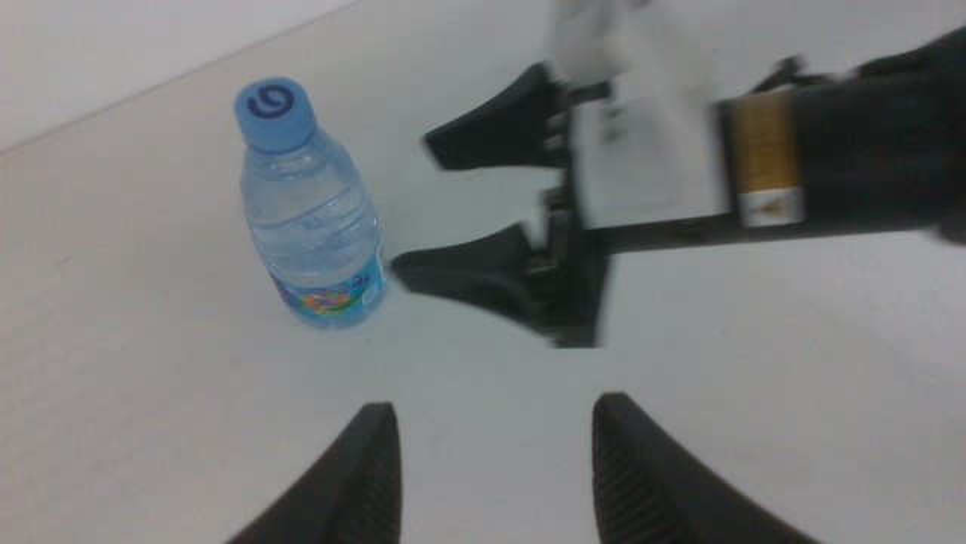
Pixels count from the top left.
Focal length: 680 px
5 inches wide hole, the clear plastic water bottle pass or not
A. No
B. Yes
B. Yes
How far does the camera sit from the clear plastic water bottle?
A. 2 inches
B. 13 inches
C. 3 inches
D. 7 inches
B. 13 inches
